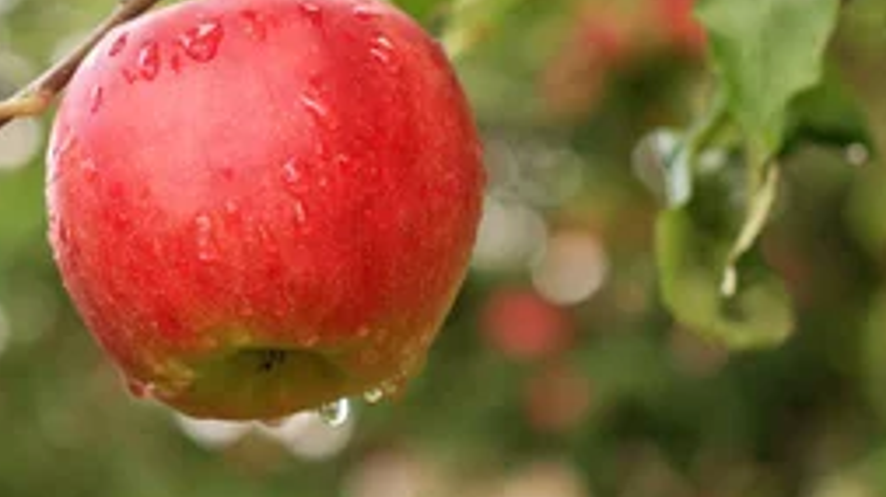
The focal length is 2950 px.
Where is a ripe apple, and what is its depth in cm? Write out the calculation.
Position in the image: (264, 197)
Edges: (134, 390), (393, 12)
Apparent size = √((393 - 134)² + (390 - 12)²) = 458 px
Actual size ≈ 7.9 cm
Distance = focal length × actual size / apparent size = 2950 × 7.9 / 458 = 50.9 cm
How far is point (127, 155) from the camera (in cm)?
50.9
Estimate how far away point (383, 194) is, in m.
0.51
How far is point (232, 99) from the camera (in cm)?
50.0
